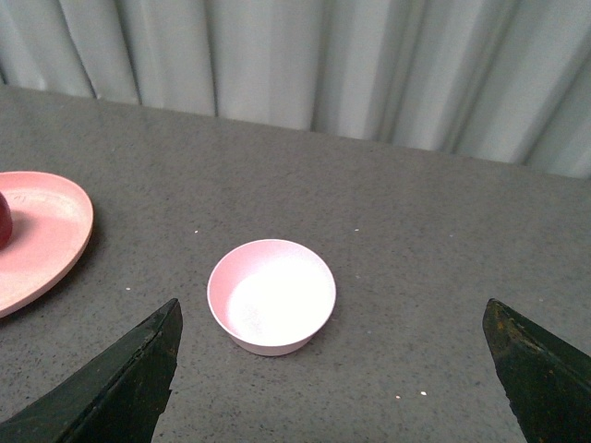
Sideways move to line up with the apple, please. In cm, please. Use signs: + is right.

-32.9

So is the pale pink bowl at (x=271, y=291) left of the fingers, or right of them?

left

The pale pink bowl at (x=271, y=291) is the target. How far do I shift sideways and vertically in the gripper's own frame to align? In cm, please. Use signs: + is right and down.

(-3.5, 19.0)

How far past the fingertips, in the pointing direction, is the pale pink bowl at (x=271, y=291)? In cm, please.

23.3

